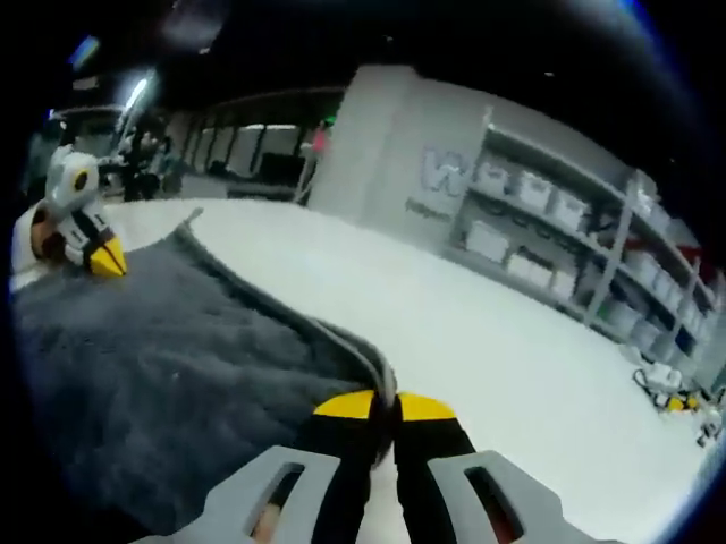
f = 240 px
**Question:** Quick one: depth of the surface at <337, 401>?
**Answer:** 9.4 cm

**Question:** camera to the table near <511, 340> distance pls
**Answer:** 34.4 cm

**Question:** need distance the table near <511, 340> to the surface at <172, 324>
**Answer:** 43.7 cm

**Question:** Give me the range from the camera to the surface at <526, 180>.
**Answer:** 147.5 cm

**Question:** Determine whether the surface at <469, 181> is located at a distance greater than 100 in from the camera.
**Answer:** no

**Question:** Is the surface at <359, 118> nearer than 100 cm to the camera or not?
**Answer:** no

